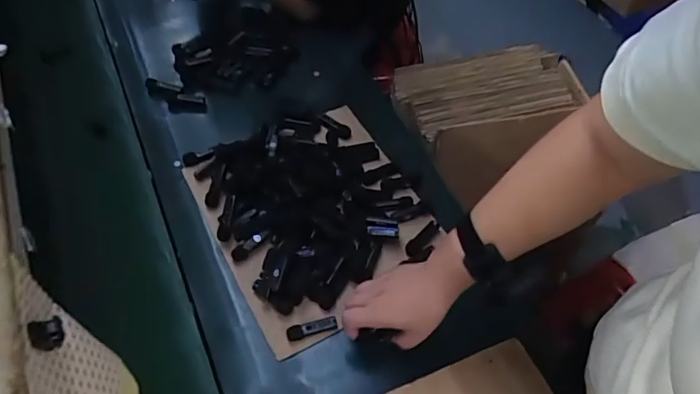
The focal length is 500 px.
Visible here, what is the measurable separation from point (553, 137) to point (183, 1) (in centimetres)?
85.1

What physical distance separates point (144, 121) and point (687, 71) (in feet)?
2.583

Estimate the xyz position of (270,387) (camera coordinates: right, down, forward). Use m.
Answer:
(-0.097, 0.233, 0.591)

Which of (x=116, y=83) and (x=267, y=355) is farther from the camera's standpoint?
(x=116, y=83)

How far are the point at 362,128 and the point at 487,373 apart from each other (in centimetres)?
44.4

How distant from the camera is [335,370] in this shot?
0.611 metres

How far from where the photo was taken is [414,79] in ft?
3.233

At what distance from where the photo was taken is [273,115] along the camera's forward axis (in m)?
0.841

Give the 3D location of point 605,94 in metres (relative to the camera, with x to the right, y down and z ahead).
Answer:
(0.153, -0.060, 0.307)

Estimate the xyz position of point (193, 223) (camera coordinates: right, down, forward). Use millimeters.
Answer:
(-227, 40, 727)

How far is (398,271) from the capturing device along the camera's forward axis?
0.559 m

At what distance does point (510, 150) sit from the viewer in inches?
33.54

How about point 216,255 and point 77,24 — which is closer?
point 216,255

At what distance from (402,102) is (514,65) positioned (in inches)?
9.05

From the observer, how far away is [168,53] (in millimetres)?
933

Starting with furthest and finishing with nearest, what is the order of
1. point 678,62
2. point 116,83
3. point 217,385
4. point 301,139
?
1. point 116,83
2. point 301,139
3. point 217,385
4. point 678,62

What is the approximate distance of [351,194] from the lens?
0.730 metres

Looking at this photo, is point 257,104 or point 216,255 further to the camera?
point 257,104

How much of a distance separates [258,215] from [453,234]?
0.302 meters

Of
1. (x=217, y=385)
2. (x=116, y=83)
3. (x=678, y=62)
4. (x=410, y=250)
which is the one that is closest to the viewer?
(x=678, y=62)

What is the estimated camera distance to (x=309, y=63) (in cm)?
95.0

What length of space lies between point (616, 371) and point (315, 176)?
45.9 centimetres

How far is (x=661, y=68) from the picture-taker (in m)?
0.271
